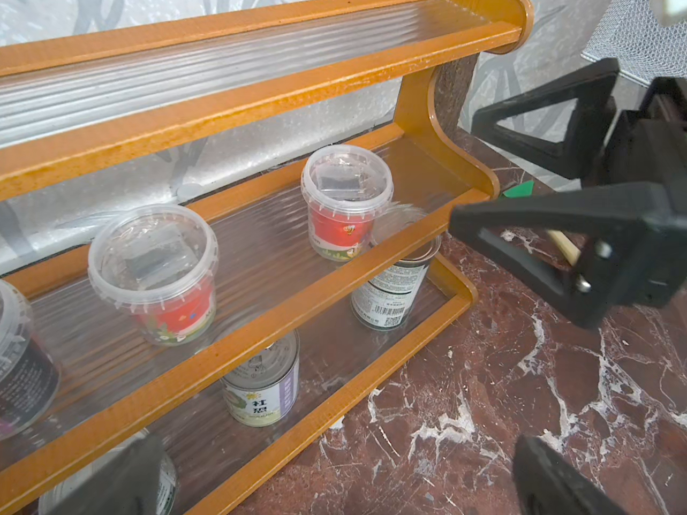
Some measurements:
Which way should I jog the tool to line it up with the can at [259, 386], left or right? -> left
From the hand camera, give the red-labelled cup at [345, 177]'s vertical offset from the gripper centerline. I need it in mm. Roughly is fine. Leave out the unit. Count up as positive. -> 11
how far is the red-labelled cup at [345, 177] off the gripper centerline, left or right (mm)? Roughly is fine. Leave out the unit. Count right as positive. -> 8
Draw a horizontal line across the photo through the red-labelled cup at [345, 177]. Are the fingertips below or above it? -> below
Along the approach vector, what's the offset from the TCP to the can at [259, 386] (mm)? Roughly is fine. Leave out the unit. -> 150
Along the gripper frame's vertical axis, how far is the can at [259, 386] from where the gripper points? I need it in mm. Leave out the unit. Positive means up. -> -132
